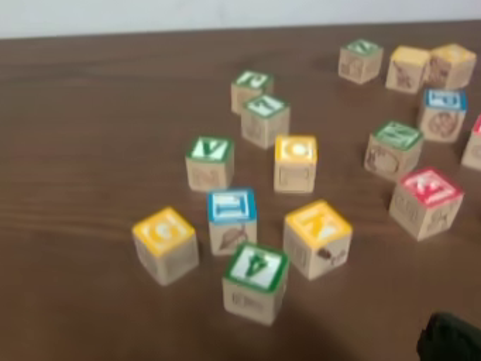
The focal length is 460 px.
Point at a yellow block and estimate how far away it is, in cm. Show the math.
Location: (161, 231)
Edge pixels: (144, 242), (183, 219)
Apparent size = sqrt((183 - 144)^2 + (242 - 219)^2) = 45 px
Real size ≈ 2.8 cm
Distance from the camera = focal length * real size / apparent size = 460 * 2.8 / 45 = 28.6 cm
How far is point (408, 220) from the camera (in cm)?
30.0
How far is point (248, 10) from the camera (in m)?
0.564
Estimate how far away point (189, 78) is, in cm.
48.9
